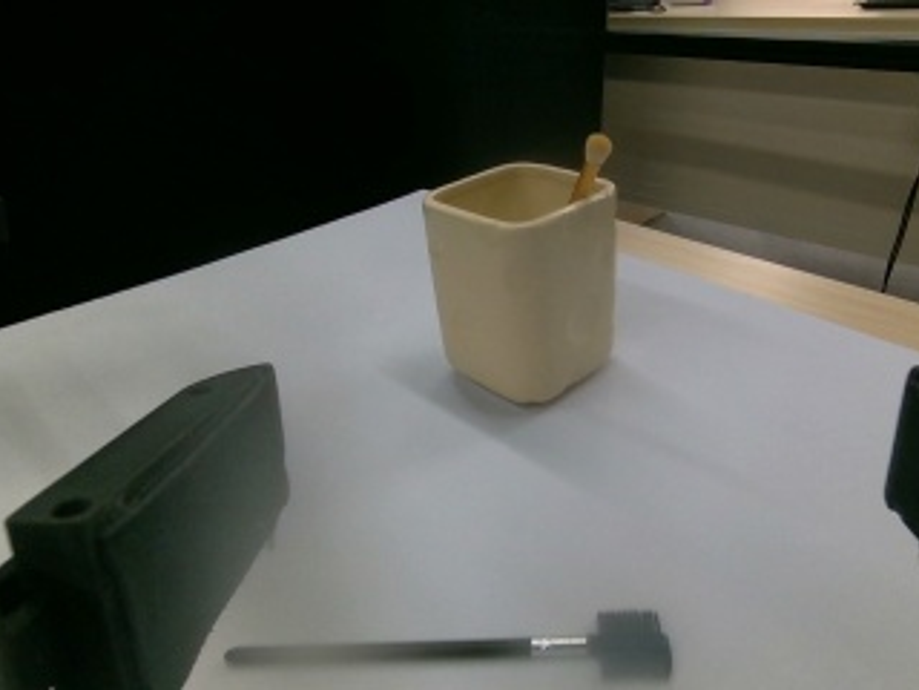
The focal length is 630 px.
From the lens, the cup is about 11.9in away.
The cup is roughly 3.9in across.
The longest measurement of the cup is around 5.5in.
